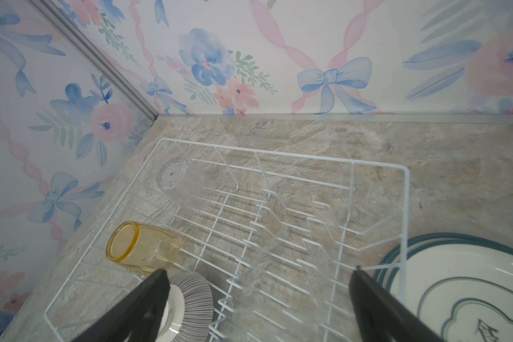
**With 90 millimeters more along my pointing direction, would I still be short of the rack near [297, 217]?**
yes

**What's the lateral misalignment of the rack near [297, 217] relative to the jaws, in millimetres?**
The TCP must translate sideways to align with the rack near [297, 217], by 73 millimeters right.

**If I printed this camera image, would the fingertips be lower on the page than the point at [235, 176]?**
Yes.

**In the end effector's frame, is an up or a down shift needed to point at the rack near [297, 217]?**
For pointing at the rack near [297, 217], the required vertical shift in the gripper's frame is down.

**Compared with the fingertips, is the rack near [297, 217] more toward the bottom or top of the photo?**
The rack near [297, 217] is closer to the top edge than the fingertips.

